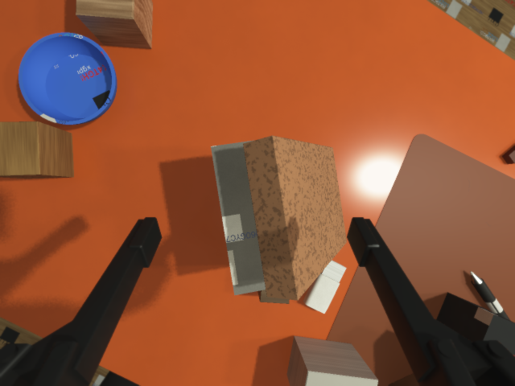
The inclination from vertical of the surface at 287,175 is 37 degrees.
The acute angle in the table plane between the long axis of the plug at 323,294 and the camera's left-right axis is 63 degrees.
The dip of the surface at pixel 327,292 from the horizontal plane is 0 degrees.
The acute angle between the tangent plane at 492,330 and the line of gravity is 90 degrees.
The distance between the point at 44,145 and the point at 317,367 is 12 in.
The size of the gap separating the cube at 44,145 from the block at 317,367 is 11 in.
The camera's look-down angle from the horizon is 85 degrees.
